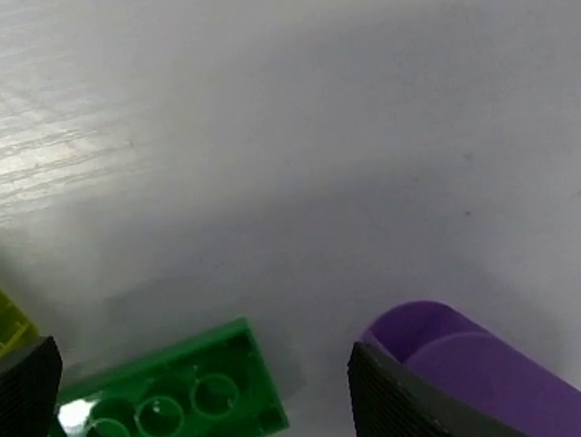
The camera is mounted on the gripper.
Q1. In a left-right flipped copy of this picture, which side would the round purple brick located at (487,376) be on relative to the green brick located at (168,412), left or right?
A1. left

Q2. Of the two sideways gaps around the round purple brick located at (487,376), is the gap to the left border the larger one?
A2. yes

